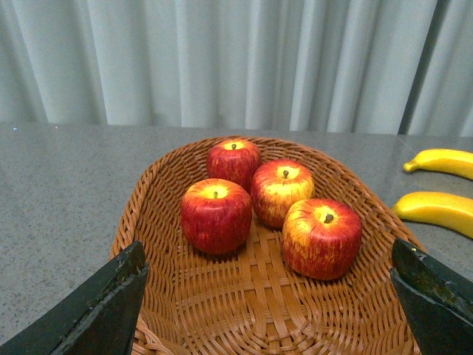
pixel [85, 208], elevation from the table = 0.0 centimeters
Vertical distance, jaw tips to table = 15.3 centimeters
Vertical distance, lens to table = 22.2 centimeters
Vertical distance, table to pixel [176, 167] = 5.2 centimeters
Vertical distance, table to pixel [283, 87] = 8.6 centimeters
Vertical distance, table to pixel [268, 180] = 7.1 centimeters
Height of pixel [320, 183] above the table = 4.0 centimeters
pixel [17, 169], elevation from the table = 0.0 centimeters
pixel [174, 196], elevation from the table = 2.9 centimeters
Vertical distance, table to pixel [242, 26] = 20.3 centimeters
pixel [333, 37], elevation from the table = 18.8 centimeters
